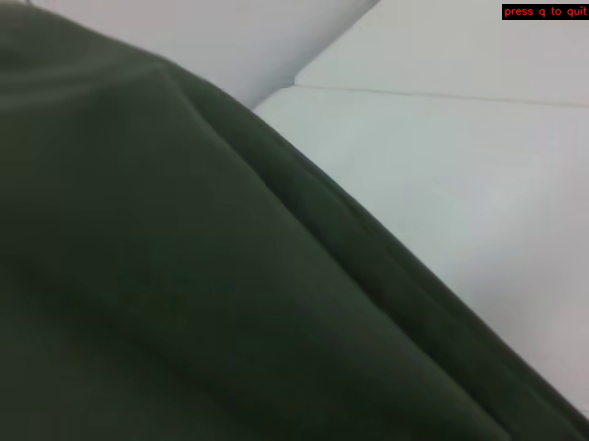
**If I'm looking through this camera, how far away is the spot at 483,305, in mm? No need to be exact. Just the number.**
312

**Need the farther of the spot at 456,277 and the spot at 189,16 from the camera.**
spot at 189,16

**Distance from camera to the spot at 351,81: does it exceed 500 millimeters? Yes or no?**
Yes

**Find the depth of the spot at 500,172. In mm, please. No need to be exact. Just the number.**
389

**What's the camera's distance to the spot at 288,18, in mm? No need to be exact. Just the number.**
741

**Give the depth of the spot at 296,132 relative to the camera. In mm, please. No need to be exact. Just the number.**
614

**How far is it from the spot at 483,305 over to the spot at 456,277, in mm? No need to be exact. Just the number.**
30

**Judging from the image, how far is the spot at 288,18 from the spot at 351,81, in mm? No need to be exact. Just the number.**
165

